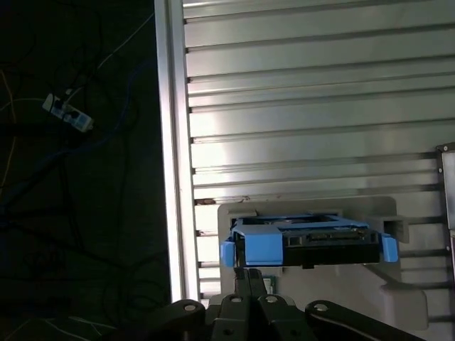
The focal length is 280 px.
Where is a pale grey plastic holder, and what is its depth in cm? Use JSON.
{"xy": [413, 299], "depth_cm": 20.1}
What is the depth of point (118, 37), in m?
1.234
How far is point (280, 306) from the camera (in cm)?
11.0
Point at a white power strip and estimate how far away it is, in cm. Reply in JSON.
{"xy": [67, 114], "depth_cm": 120.9}
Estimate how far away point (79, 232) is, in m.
1.209
